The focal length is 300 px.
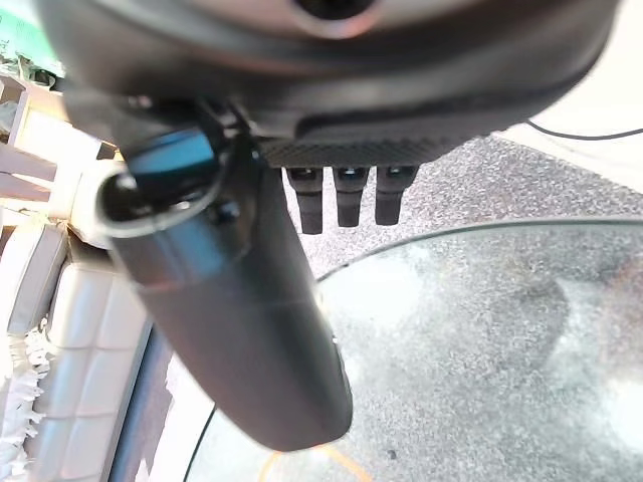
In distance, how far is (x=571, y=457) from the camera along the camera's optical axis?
0.296 m

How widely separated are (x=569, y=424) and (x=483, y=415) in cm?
8.2

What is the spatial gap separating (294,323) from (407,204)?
1.460 ft

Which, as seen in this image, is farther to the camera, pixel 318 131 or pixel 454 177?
pixel 454 177

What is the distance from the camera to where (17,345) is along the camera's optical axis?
2.670 feet

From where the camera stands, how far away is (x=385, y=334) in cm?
46.3

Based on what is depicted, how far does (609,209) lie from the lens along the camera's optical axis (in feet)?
1.015

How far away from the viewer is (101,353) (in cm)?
87.2

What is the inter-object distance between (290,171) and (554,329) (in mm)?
352

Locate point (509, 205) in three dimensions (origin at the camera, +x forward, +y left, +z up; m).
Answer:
(0.377, -0.236, 0.056)

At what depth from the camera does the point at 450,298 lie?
15.97 inches

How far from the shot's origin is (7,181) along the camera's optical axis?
136.8 cm

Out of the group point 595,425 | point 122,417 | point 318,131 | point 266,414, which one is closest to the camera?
point 318,131

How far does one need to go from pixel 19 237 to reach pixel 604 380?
4.251 ft

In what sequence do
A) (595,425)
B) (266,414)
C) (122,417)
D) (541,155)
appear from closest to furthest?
(266,414)
(595,425)
(541,155)
(122,417)

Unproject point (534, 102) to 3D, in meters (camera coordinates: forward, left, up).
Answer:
(0.055, -0.039, 0.027)

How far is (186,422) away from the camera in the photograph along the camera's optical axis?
0.785m

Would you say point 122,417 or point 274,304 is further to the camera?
point 122,417

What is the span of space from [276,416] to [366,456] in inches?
17.80

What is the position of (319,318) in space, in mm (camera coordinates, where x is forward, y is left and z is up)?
(80, 0, -18)

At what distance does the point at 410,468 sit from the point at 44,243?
1009 mm

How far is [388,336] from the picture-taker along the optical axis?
1.508 feet
